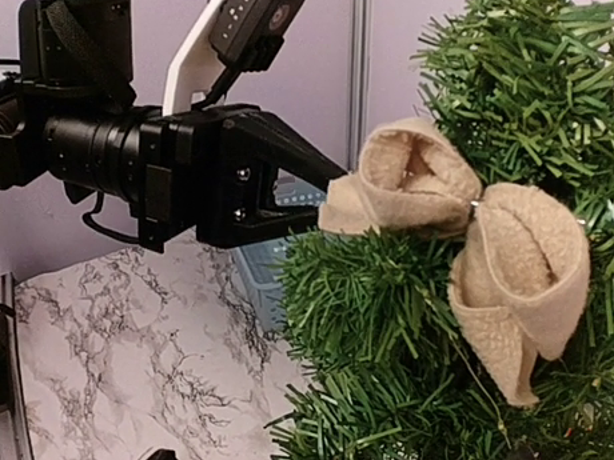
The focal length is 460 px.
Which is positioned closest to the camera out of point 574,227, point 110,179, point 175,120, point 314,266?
point 574,227

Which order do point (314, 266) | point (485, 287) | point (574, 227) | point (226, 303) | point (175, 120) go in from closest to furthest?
point (574, 227) < point (485, 287) < point (314, 266) < point (175, 120) < point (226, 303)

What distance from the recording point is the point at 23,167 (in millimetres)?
254

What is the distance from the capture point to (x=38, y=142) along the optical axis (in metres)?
0.26

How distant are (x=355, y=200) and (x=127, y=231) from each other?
72.6 cm

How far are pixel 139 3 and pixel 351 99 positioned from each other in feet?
1.58

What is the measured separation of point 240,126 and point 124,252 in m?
0.61

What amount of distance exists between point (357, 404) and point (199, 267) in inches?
22.90

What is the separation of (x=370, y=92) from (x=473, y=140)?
80.2 cm

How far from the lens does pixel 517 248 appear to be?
0.374ft

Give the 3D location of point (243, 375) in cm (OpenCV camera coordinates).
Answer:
(-7.6, 17.0, 52.0)

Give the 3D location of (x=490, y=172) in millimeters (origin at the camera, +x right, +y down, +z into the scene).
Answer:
(65, -21, 153)

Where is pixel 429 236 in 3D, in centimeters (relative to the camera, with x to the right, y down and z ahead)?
(3.8, 0.2, 13.9)

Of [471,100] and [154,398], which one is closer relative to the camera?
[471,100]

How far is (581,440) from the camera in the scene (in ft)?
0.48

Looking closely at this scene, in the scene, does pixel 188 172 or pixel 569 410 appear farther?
pixel 188 172

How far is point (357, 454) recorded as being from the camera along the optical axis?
14.9 cm

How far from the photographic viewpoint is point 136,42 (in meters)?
0.67

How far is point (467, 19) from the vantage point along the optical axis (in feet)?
0.46

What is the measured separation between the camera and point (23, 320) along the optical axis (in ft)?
1.95

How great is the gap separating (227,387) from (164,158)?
1.208 ft

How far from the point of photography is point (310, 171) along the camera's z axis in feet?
0.71

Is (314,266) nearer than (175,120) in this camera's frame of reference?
Yes
